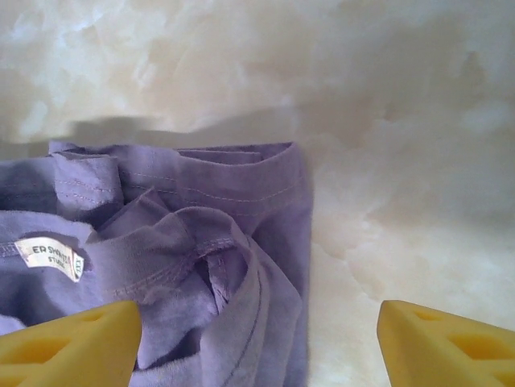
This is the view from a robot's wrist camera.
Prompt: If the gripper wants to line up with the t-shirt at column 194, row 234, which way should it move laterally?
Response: Left.

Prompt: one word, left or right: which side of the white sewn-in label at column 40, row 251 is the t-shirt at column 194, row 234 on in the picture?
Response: Right.

